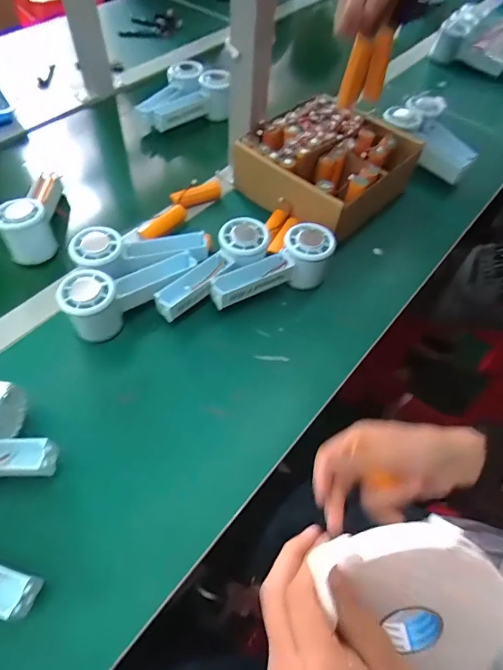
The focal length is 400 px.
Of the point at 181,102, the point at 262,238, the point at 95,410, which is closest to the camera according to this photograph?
the point at 95,410

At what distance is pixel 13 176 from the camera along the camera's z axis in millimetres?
873

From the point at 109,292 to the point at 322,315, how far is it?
0.790 feet

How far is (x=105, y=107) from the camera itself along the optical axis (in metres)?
0.76

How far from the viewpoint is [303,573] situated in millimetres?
230

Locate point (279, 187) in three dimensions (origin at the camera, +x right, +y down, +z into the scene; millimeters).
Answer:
(36, -192, 526)

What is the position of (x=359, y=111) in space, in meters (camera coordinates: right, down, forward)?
(0.157, -0.324, 0.595)

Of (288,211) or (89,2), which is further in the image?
(89,2)

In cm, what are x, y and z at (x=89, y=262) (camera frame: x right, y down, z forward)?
(-17.5, -7.8, 42.7)

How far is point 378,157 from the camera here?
0.54 meters

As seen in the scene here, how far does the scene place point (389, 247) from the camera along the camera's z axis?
555mm

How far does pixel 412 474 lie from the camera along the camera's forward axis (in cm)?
33.9

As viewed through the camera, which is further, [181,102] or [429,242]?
[181,102]

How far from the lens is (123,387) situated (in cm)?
42.2

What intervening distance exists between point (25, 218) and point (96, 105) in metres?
0.42

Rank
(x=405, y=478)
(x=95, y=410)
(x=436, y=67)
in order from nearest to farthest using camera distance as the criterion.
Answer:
(x=405, y=478), (x=95, y=410), (x=436, y=67)

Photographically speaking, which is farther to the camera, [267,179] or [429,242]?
[429,242]

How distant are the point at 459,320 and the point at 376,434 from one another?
1.533 ft

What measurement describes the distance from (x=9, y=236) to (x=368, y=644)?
1.671 feet

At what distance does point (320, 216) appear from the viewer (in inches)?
20.29

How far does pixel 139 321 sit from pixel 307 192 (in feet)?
0.85

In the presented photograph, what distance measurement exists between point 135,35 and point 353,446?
976 millimetres

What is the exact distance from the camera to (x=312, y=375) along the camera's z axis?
1.445ft
